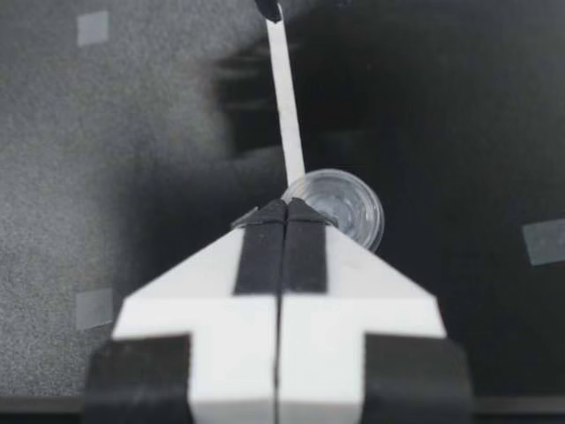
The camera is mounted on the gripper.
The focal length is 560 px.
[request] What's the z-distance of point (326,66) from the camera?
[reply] 0.301 metres.
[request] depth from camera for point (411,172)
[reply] 0.274 metres.
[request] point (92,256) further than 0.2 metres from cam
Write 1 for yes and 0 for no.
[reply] 1
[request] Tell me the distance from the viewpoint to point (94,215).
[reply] 0.291 metres.
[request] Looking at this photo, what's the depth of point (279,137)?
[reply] 0.291 metres.
